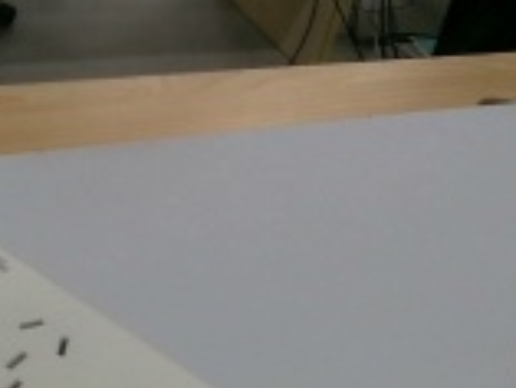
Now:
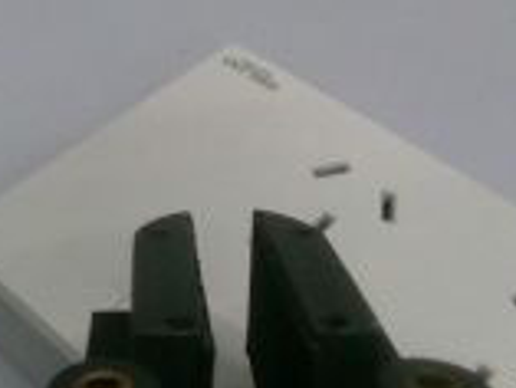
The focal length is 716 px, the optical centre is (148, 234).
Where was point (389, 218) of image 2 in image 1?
[62, 353]
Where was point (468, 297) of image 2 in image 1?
out of view
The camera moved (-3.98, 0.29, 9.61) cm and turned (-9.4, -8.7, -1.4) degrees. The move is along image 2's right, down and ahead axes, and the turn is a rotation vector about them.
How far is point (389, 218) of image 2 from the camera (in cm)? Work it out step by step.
Same point in image 1: (62, 353)
Lens distortion: small
Without the rotation = (62, 353) rotated by (9.4, 8.7, 1.4) degrees = (170, 233)
Disparity in x = 170 - 389 = -219 px
Pixels from centre = 170 - 148 = 22 px
Depth = (focal length * move right - pixels from centre * move ahead) / disparity = (716 * (-3.98) - 22 * 9.61) / (-219) = (-2849.68 - 211.42) / (-219) = -3061.1 / (-219) = 14.0 cm
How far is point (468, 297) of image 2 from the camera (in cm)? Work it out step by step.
Same point in image 1: out of view, so can't triangulate
Depth by eye ~ 12.8 cm
